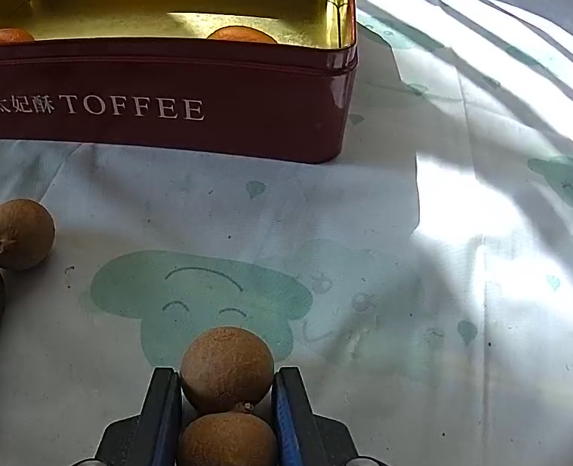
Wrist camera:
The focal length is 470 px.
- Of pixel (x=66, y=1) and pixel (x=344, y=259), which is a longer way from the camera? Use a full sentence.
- Of pixel (x=66, y=1) and pixel (x=344, y=259), the more remote from the camera is pixel (x=66, y=1).
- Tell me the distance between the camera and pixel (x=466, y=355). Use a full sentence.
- Looking through the camera, pixel (x=466, y=355) is about 13.9 cm away.
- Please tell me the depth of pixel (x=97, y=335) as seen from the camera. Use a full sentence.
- The image puts pixel (x=97, y=335) at a depth of 13.2 cm.
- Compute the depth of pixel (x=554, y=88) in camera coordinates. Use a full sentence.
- Pixel (x=554, y=88) appears at a camera distance of 26.5 cm.
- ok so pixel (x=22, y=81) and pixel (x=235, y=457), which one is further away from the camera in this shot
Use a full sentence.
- Of pixel (x=22, y=81) and pixel (x=235, y=457), the one farther from the camera is pixel (x=22, y=81).
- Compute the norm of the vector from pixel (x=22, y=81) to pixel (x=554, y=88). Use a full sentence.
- The distance from pixel (x=22, y=81) to pixel (x=554, y=88) is 30.7 cm.
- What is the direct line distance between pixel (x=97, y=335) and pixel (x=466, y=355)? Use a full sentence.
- A straight line from pixel (x=97, y=335) to pixel (x=466, y=355) would be 11.7 cm long.
